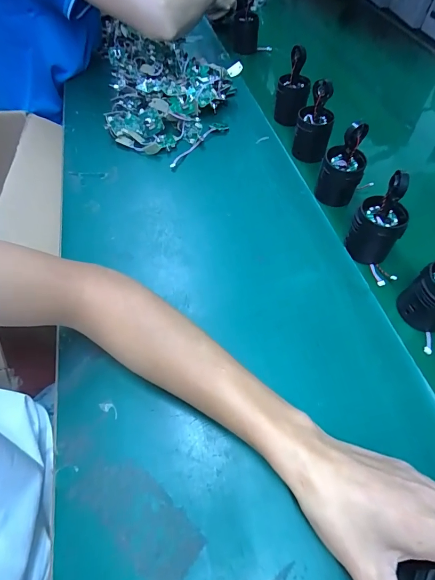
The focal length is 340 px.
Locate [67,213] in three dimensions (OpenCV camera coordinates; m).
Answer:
(-0.198, -0.103, 0.440)

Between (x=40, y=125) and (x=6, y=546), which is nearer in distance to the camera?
(x=6, y=546)

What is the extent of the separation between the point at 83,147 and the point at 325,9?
111.2 centimetres

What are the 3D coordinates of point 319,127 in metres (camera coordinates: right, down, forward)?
(0.149, -0.240, 0.468)

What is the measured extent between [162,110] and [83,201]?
0.633ft

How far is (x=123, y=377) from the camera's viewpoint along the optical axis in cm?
33.6

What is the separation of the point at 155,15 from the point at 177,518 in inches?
27.75

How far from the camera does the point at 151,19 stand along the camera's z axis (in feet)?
1.83

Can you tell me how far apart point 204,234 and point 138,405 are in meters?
0.22

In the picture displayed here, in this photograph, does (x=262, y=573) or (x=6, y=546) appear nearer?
(x=262, y=573)

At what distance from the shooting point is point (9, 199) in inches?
30.53

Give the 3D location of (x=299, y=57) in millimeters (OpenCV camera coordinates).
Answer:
(131, -372, 502)

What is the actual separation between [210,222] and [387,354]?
0.853 ft

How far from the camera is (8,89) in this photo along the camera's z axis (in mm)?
673

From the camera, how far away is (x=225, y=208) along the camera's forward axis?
0.46 meters

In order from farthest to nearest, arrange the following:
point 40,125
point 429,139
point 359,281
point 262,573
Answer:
point 429,139, point 40,125, point 359,281, point 262,573

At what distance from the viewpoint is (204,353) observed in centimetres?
29.3

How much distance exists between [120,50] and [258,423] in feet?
2.42

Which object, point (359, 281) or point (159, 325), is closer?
point (159, 325)

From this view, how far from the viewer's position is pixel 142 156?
20.18 inches

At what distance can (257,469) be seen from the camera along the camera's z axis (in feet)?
0.98

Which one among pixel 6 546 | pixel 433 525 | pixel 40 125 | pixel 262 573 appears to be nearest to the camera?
pixel 433 525

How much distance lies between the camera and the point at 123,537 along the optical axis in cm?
27.3
